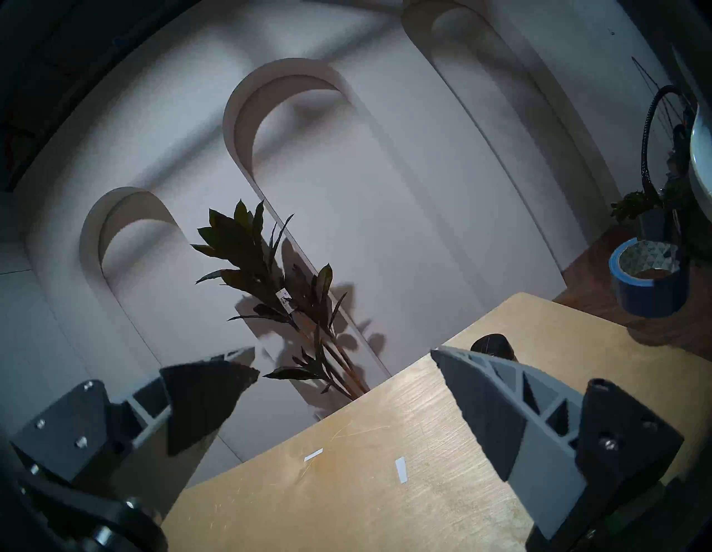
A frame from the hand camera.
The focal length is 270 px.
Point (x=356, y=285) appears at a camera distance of 1.76 m.
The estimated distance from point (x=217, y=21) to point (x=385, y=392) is 2.24 m.
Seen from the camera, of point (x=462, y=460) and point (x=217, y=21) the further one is point (x=217, y=21).
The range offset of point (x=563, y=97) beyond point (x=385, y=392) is 0.99 m.
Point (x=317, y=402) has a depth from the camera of 1.62 m.
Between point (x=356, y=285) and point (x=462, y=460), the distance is 1.47 m.
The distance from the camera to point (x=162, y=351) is 1.74 m.
